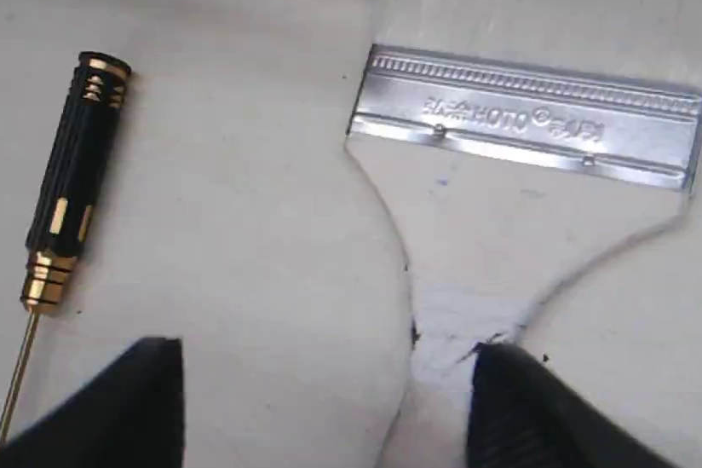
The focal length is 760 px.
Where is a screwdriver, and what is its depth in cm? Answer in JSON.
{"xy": [89, 115], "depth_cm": 25.0}
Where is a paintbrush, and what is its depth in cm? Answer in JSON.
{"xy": [555, 49], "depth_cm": 22.1}
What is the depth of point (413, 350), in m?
0.21
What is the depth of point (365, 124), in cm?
23.4
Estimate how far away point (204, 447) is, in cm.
23.0
